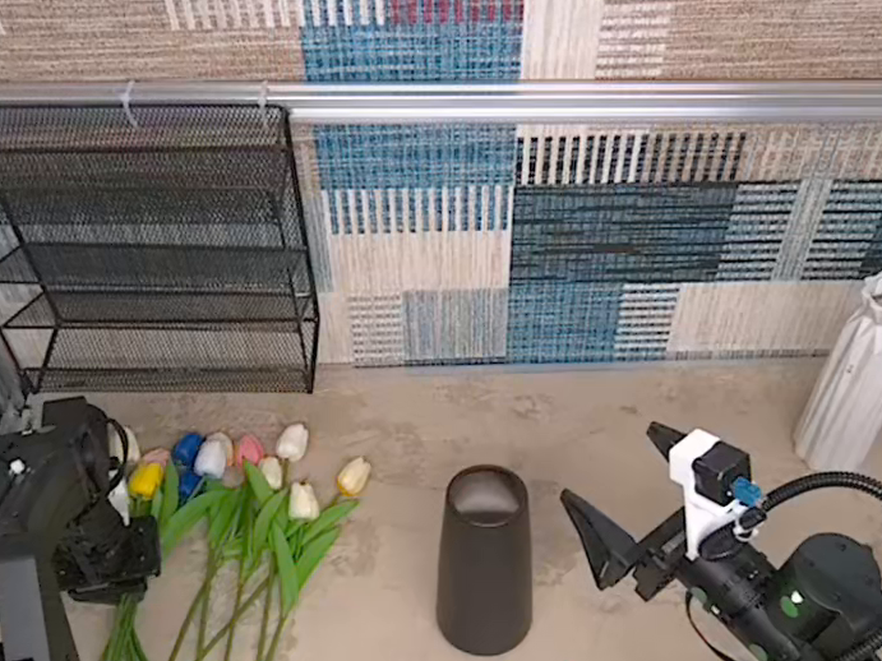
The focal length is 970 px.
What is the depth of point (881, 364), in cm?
99.3
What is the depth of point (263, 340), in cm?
123.5
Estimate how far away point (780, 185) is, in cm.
109.8
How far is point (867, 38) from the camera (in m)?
0.959
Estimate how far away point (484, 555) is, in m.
0.901
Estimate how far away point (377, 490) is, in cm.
110.8
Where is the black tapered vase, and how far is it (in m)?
(484, 606), 0.974 m
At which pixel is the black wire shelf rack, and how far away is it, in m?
(110, 248), 1.126 m
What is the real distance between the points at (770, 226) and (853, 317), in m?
0.194
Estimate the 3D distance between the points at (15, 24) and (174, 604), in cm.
58.6
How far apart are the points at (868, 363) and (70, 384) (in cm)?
94.0
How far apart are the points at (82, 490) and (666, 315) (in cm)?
77.6
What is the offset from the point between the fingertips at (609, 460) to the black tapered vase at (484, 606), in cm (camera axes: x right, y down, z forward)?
-9.1, 14.7, 20.1
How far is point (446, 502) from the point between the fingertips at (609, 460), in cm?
15.6
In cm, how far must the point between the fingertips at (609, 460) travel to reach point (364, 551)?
37.5
